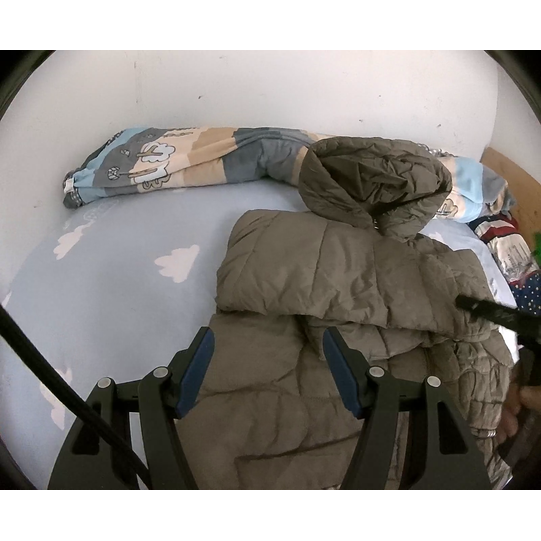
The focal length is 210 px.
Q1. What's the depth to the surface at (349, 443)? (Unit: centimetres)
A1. 12.7cm

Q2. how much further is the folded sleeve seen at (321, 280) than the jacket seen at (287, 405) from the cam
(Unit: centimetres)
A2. 4.4cm

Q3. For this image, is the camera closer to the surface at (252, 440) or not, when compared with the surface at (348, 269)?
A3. Yes

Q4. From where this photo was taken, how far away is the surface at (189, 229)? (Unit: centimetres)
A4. 36.7cm

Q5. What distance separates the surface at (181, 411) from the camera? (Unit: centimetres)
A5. 6.1cm

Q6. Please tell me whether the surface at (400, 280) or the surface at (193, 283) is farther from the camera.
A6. The surface at (193, 283)

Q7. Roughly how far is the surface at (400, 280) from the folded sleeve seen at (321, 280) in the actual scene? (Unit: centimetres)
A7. 8.9cm

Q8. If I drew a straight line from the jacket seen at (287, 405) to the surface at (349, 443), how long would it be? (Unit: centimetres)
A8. 6.9cm

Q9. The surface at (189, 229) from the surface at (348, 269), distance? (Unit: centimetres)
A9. 29.6cm

